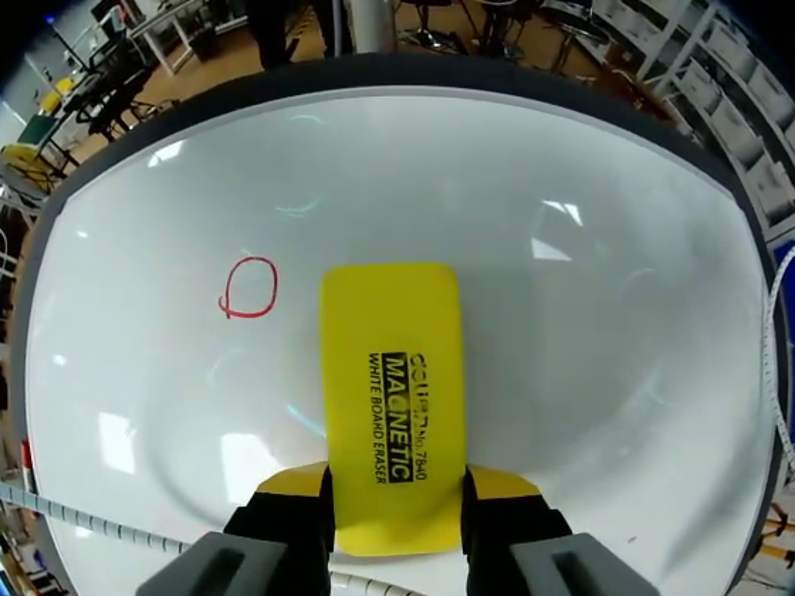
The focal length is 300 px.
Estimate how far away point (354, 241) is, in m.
0.136
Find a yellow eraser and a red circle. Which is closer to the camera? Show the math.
Yellow eraser: at (392, 339), depth ≈ 9.4 cm
Red circle: at (225, 300), depth ≈ 13.3 cm
Compare the depths: 9.4 < 13.3
Closer to the camera: yellow eraser
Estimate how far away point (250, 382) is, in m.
0.127
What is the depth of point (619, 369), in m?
0.125
